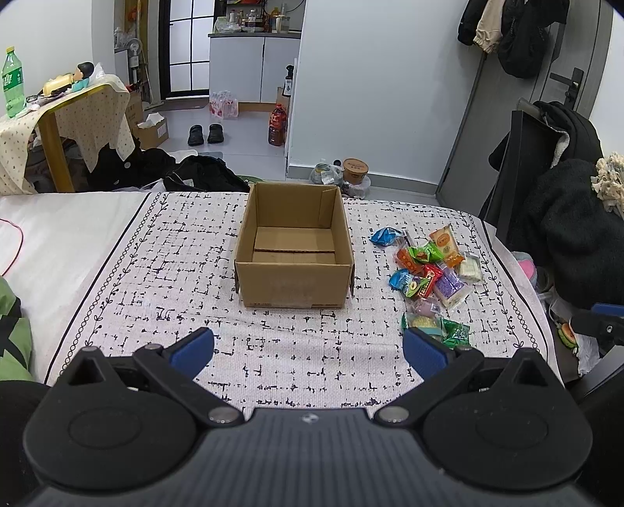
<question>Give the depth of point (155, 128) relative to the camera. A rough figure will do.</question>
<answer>About 163cm.</answer>
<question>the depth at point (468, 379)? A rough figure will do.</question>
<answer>About 7cm.</answer>
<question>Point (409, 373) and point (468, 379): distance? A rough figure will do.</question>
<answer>About 32cm.</answer>
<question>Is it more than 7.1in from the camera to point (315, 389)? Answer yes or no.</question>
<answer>Yes.</answer>
